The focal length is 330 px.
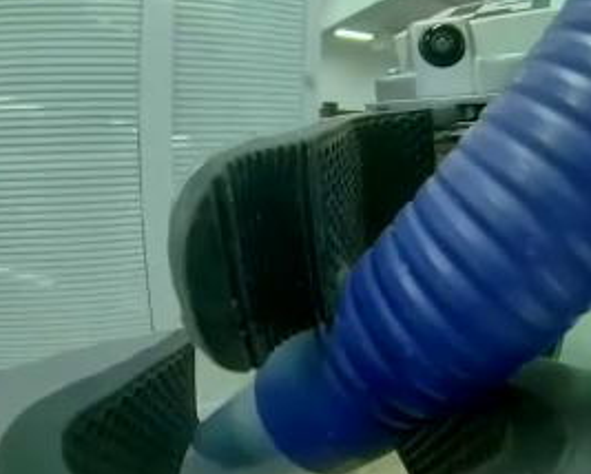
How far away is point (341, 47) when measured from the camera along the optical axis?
4142mm

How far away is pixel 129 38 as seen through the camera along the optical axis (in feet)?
2.44

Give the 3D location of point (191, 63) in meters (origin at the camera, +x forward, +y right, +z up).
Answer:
(0.841, -0.301, 0.490)

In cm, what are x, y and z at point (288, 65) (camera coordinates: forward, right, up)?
(95.5, -1.9, 53.7)

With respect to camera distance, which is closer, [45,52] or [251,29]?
[45,52]

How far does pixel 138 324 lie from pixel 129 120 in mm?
638

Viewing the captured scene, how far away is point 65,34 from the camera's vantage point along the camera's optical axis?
0.68 metres

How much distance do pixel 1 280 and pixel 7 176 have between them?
12.56 inches

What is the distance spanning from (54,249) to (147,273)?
28.4 cm

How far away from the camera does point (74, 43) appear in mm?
695

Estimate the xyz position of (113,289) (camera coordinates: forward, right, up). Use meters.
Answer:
(0.960, -0.548, -0.176)

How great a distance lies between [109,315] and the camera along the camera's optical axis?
98.2 cm

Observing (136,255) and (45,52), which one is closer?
(45,52)

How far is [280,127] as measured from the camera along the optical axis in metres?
1.01

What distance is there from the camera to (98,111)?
78.2 cm

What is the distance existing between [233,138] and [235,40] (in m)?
0.30

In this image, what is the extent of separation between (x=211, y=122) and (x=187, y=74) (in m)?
0.16

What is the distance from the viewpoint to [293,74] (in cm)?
97.0

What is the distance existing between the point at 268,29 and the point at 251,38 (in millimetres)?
66

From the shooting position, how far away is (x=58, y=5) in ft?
2.11
